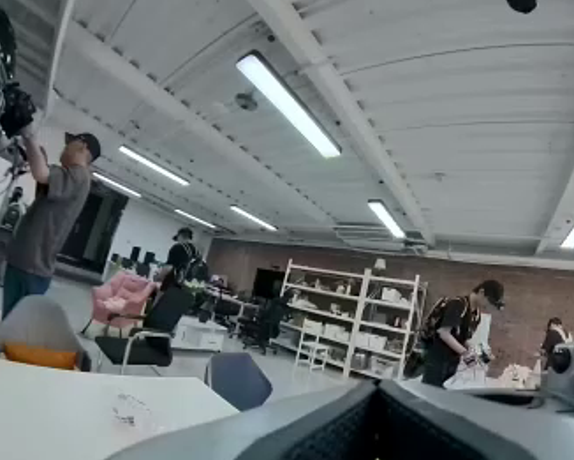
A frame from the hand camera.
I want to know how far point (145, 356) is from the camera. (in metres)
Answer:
about 1.914 metres
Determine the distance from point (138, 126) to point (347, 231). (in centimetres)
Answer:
about 397.9 centimetres
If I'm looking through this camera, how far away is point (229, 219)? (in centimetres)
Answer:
about 626.0 centimetres
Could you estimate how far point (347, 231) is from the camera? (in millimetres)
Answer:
about 5095 millimetres
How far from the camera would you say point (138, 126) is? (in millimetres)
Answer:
about 3929 millimetres
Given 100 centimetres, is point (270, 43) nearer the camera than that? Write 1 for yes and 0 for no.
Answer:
0
